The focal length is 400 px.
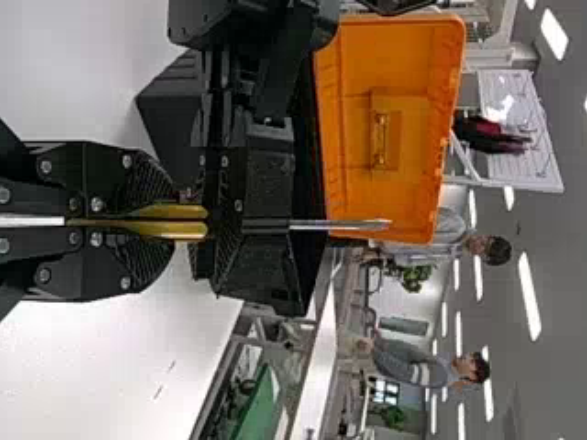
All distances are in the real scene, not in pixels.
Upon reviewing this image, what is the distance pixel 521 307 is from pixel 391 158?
5.758 metres

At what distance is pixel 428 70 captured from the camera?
502 millimetres

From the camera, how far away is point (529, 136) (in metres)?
1.193

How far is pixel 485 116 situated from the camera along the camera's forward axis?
1320mm

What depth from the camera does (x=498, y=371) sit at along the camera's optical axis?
19.887 feet

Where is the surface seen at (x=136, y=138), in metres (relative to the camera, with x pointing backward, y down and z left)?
(-0.413, -0.085, 0.162)

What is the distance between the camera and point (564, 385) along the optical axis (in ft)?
12.818

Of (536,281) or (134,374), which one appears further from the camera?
(536,281)

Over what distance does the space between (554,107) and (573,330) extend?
9.070ft

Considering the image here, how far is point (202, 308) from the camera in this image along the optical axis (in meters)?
0.590

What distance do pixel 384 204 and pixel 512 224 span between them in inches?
250.14

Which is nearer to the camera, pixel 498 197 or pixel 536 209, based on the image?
pixel 536 209

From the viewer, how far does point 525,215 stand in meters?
5.625

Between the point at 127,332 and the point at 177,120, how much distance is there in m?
0.233

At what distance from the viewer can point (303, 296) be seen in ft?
2.038

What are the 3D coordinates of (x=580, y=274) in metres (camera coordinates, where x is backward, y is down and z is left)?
(-3.853, 0.533, -2.827)

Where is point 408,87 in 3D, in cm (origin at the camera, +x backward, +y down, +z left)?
(-52.5, -17.7, -15.2)

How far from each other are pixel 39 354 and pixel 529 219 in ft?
20.489

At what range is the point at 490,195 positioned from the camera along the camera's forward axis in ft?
25.293

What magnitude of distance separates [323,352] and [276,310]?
1.227m

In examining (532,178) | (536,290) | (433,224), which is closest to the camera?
(433,224)

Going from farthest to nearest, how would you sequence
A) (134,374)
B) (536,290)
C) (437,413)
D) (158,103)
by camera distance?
(437,413) > (536,290) > (134,374) > (158,103)

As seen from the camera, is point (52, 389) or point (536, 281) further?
point (536, 281)
